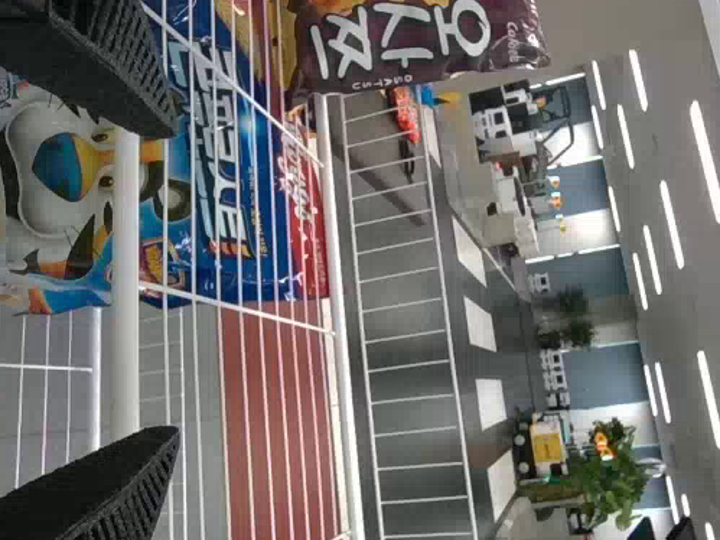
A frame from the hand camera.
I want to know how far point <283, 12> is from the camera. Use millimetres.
492 millimetres.
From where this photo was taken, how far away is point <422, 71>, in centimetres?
48.0 centimetres.
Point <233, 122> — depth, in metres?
0.473 metres.
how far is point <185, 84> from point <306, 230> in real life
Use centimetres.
15.3 centimetres.
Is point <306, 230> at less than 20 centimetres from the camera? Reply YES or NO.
NO.
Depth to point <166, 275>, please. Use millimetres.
449 millimetres.
